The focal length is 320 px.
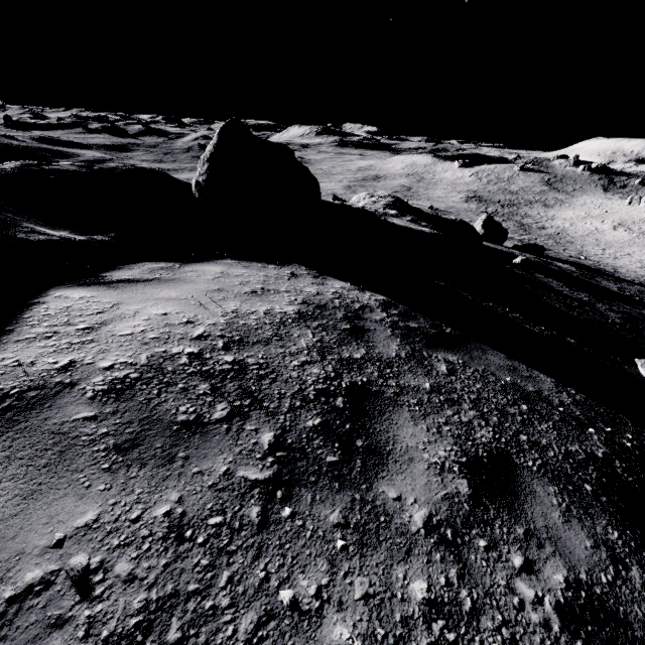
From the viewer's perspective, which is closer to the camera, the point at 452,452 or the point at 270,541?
the point at 270,541

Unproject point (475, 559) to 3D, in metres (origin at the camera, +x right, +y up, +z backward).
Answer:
(0.79, -1.22, -1.66)

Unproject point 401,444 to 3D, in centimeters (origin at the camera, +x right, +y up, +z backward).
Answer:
(56, -87, -229)

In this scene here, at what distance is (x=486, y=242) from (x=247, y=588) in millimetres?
35232

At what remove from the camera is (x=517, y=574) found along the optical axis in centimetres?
165

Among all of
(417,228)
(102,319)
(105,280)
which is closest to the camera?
(102,319)

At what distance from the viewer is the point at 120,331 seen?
2.60m

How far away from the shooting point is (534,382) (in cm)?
410

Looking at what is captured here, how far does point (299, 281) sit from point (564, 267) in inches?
1160

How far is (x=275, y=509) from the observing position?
5.24ft

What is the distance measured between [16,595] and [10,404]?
105cm

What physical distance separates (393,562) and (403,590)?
0.36ft

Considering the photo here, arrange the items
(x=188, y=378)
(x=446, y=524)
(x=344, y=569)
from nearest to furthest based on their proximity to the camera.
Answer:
(x=344, y=569), (x=446, y=524), (x=188, y=378)

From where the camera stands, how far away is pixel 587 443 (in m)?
3.10

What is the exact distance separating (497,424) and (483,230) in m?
33.3

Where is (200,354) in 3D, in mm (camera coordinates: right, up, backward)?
(-971, -252, -2559)

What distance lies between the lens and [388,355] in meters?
3.53

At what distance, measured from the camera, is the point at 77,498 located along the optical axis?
139 cm

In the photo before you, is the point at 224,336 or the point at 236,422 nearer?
the point at 236,422

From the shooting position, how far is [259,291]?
4.32 meters

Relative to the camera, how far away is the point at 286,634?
3.88ft

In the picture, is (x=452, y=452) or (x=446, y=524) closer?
(x=446, y=524)

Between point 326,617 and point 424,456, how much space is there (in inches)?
48.4
